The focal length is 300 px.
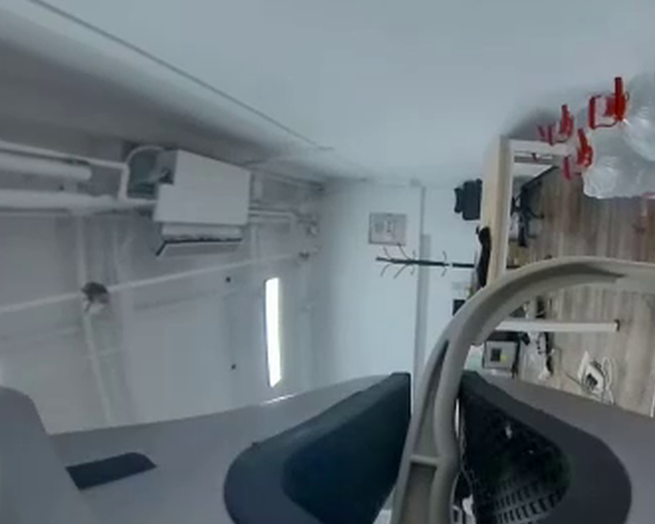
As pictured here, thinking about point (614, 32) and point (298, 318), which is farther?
point (298, 318)

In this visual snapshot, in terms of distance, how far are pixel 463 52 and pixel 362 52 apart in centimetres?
34.6

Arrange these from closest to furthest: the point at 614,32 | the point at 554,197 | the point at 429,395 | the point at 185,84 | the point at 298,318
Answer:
the point at 429,395, the point at 614,32, the point at 185,84, the point at 554,197, the point at 298,318

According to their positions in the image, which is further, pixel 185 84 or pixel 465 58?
pixel 185 84

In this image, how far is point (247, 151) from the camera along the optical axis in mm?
2626

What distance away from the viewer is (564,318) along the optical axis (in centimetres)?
166.7

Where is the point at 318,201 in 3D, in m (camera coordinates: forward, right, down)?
(3.872, -0.129, -0.762)

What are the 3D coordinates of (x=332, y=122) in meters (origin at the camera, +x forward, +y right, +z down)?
(1.643, -0.002, -0.792)

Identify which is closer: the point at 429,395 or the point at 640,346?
the point at 429,395

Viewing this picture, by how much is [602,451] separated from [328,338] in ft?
13.457

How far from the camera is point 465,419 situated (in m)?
0.088

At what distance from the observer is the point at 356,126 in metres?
1.644

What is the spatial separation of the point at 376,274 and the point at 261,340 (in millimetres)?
1506

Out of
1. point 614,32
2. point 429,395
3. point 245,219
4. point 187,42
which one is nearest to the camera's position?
point 429,395

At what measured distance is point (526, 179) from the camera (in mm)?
2425

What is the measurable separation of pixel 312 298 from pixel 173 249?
212.9cm

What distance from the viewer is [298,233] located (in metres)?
3.688

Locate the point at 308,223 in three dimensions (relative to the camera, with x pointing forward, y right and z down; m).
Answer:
(3.790, -0.239, -0.470)

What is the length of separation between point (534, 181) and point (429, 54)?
89.92 inches

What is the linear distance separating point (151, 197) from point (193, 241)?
0.474 m

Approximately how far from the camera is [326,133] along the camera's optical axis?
74.12 inches

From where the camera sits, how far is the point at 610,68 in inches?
21.42

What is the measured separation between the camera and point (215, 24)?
2.722ft
